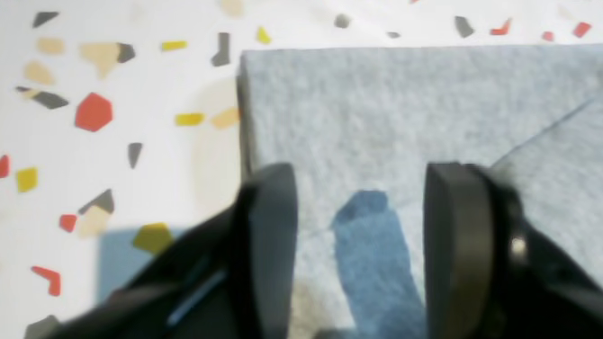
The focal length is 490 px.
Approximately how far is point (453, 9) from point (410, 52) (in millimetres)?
33

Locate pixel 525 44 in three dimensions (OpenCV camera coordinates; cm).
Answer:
(8.5, -4.7, 18.2)

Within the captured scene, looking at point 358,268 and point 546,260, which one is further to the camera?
point 358,268

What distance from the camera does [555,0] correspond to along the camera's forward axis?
0.642 feet

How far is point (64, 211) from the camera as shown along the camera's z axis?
16.4 centimetres

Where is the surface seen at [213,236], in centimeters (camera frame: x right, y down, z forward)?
(-1.6, 1.3, 9.3)

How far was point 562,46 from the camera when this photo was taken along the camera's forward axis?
183 millimetres

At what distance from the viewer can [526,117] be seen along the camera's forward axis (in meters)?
0.169

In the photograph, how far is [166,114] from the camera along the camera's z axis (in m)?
0.178

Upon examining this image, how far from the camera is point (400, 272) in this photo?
13.6 centimetres

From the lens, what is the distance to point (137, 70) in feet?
0.606

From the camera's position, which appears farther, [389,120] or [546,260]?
[389,120]

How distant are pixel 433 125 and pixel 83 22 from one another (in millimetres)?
129

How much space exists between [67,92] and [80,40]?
0.068 ft

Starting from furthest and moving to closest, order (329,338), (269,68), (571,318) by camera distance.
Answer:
(269,68)
(329,338)
(571,318)

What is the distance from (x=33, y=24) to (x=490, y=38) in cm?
16.5

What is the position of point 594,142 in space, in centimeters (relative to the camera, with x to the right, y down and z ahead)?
(9.9, -1.0, 15.6)

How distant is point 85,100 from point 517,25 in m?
0.160

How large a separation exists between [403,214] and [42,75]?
0.131 metres

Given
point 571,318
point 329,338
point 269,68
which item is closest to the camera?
point 571,318

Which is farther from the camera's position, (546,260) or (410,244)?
(410,244)

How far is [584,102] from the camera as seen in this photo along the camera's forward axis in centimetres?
17.0

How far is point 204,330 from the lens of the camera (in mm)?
82
